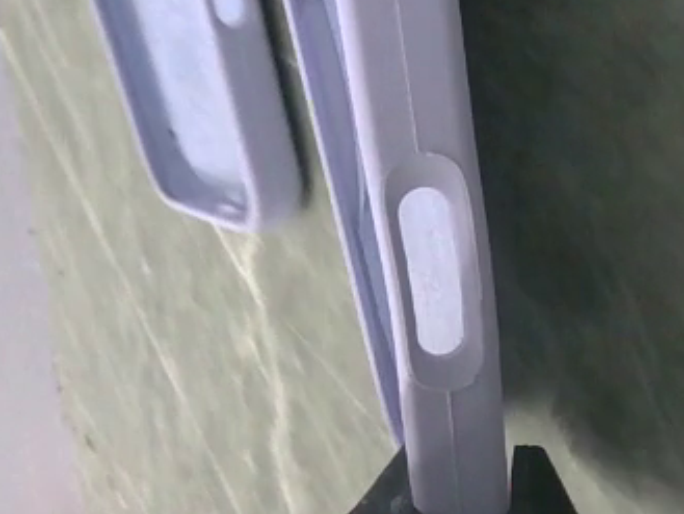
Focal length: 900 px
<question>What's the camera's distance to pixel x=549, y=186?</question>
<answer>0.133 m</answer>
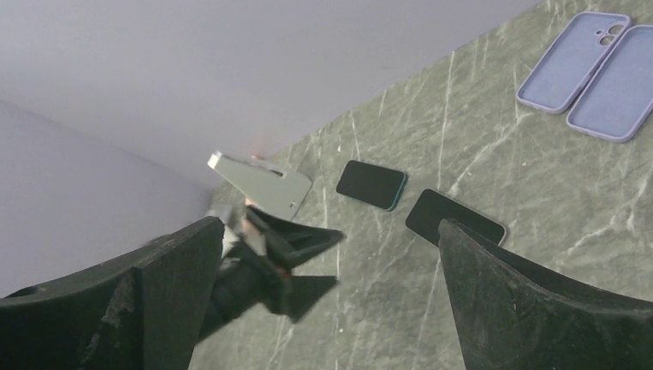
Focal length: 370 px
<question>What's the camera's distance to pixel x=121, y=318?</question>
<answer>0.085 m</answer>
